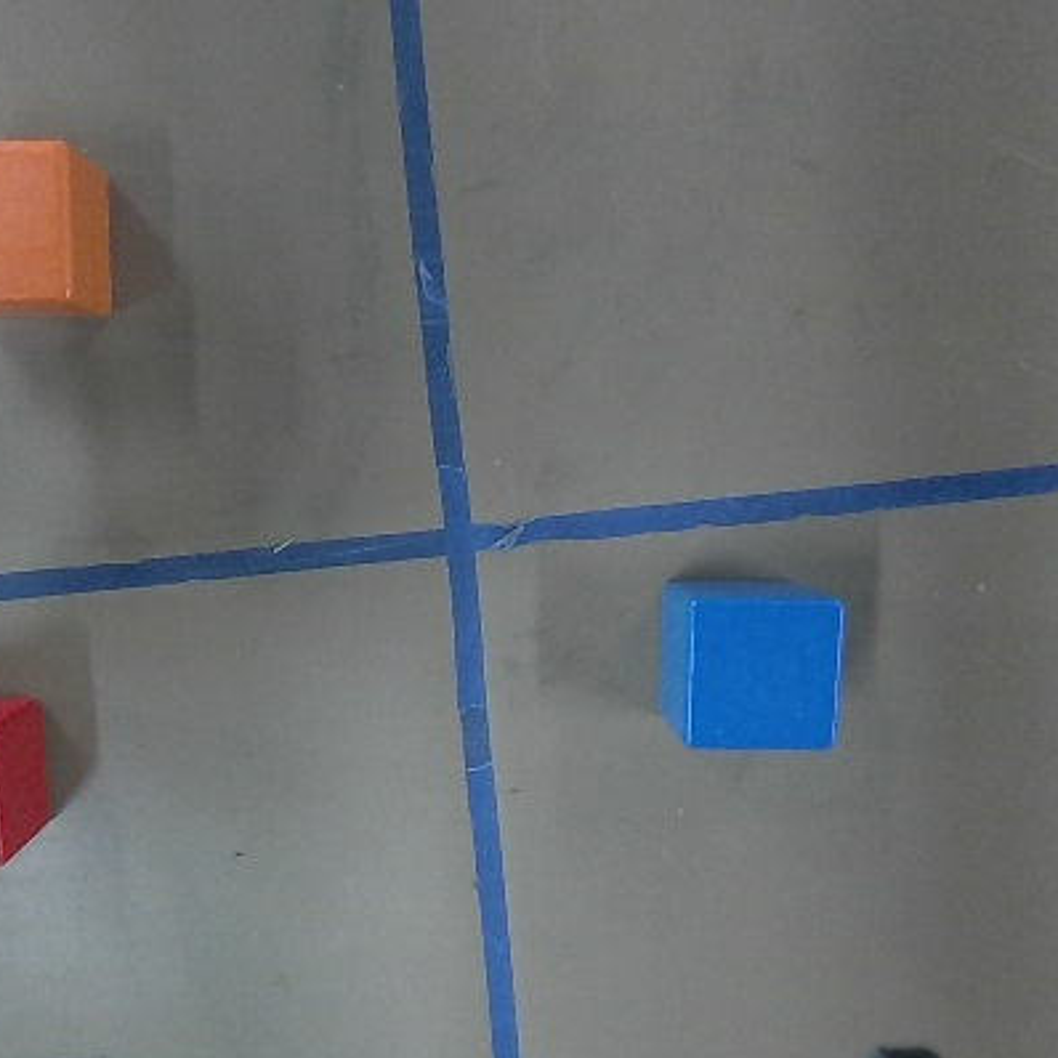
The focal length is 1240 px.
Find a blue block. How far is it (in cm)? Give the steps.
Pixel: (748, 644)
Edge pixels: (663, 664), (841, 664)
Size in the image = 841 - 663 = 178 px
Physical size ≈ 5.8 cm
Distance from the camera = focal length × physical size / size in the image = 1240 × 5.8 / 178 = 40.4 cm
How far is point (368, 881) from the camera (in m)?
0.464
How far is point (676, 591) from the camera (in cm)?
42.8
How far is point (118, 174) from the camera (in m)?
0.429
